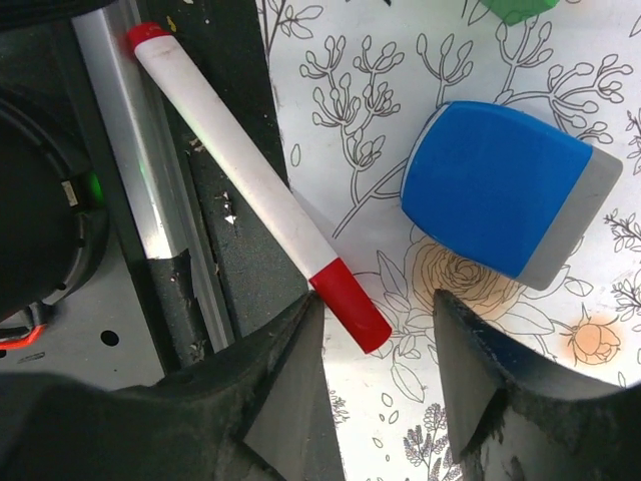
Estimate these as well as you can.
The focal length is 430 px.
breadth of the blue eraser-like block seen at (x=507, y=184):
5.3 centimeters.
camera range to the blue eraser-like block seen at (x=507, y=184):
11.6 centimeters.
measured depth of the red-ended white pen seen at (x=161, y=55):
12.5 centimeters.
